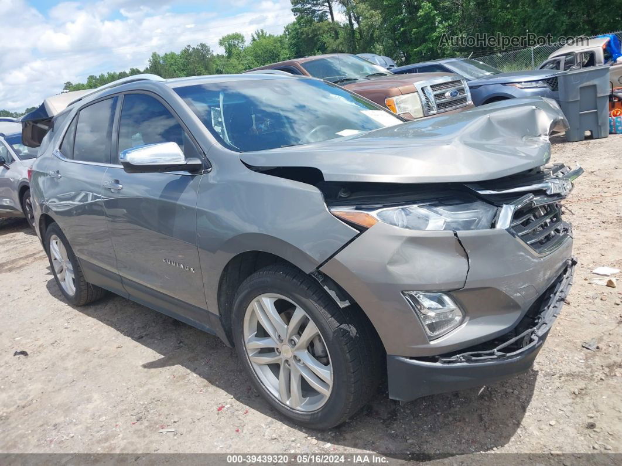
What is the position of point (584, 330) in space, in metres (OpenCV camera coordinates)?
(1.72, 0.61, 3.31)

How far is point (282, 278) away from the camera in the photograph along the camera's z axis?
2531 millimetres

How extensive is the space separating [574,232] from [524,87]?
6.12 m

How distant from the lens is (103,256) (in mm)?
4039

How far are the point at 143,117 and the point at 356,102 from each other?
155 centimetres

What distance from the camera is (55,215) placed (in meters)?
4.61

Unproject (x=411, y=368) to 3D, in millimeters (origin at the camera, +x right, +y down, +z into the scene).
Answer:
(429, 580, 2250)

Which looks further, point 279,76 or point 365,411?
point 279,76

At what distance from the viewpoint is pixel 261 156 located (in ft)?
8.94

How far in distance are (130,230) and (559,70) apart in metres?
12.2

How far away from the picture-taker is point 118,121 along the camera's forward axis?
3869mm

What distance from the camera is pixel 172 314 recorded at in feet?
11.6

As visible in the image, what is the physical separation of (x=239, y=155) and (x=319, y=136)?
632mm

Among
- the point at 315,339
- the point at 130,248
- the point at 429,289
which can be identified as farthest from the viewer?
the point at 130,248

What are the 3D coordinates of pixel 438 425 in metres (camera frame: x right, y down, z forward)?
(0.64, 0.97, 2.65)

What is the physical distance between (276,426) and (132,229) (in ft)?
5.31

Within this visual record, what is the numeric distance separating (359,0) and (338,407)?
5129 centimetres

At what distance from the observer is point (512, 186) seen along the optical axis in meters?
2.38

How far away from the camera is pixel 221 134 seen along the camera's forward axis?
10.1ft

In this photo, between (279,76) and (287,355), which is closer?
(287,355)

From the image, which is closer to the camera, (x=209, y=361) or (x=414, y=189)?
(x=414, y=189)

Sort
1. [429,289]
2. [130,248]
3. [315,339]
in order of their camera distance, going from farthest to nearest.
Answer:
[130,248]
[315,339]
[429,289]

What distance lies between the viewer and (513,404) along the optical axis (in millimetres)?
2725
